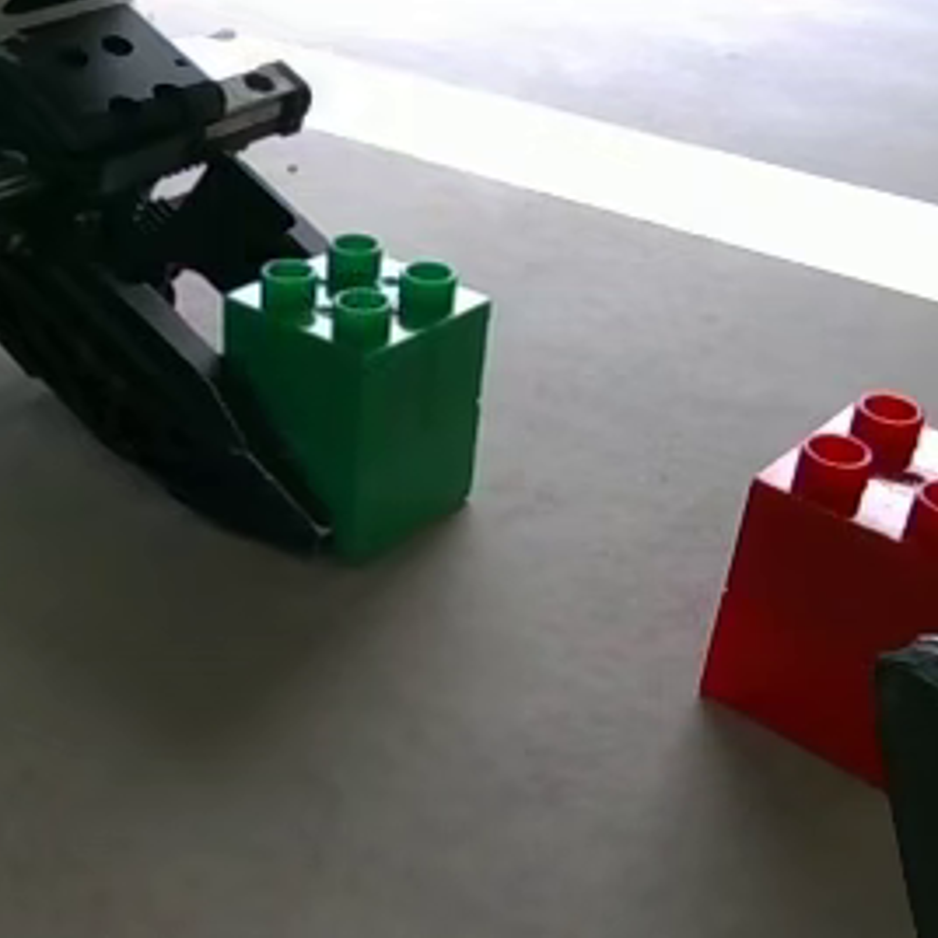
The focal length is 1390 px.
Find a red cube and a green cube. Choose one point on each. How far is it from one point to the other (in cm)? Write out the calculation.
Red cube: at (880, 582), depth ≈ 17.9 cm
Green cube: at (365, 404), depth ≈ 21.8 cm
Gap across the image ≈ 7.0 cm
Depth gap = 21.8 - 17.9 = 3.9 cm
Total distance = sqrt(gap across the image^2 + depth gap^2) = sqrt(7.0^2 + 3.9^2) = 8.0 cm
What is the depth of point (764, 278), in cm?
32.0
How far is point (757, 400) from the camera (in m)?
0.275
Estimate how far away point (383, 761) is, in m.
0.190
